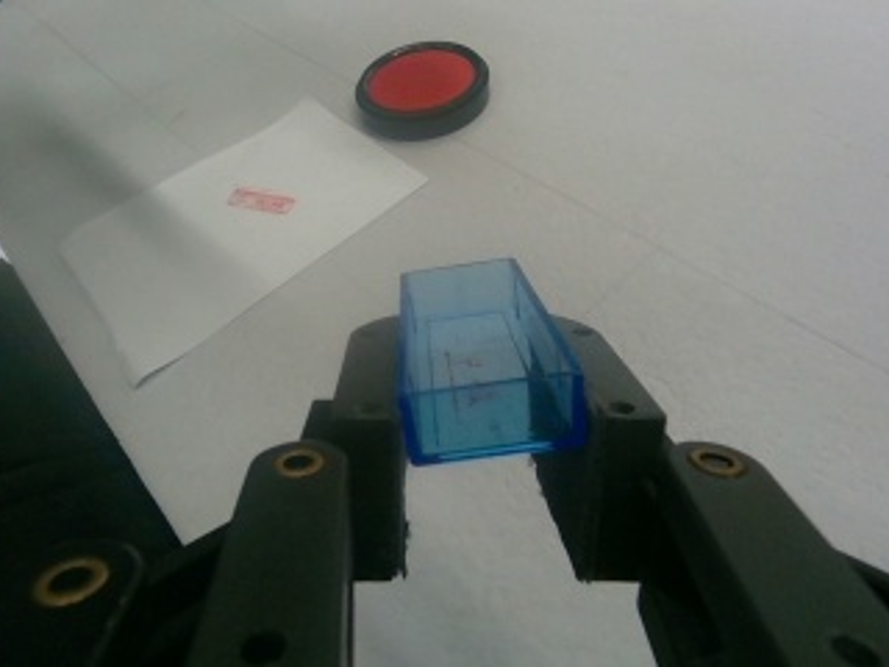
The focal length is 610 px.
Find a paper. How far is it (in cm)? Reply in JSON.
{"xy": [184, 257], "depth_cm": 27.6}
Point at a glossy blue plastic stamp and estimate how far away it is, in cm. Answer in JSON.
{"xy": [476, 412], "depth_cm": 7.9}
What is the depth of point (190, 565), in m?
0.063
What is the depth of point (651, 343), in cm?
21.1
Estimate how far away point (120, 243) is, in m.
0.289
